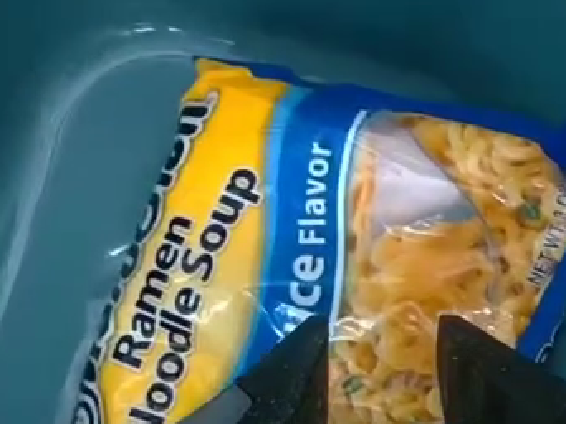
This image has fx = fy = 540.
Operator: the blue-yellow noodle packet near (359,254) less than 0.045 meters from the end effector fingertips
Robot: yes
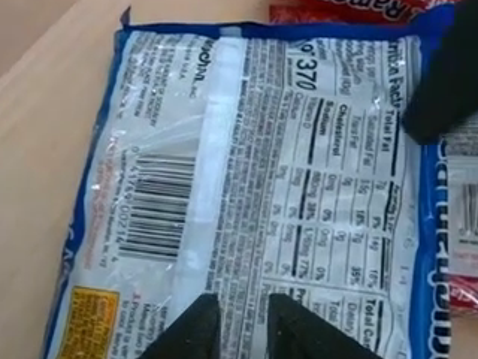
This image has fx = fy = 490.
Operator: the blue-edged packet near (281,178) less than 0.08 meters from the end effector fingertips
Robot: yes
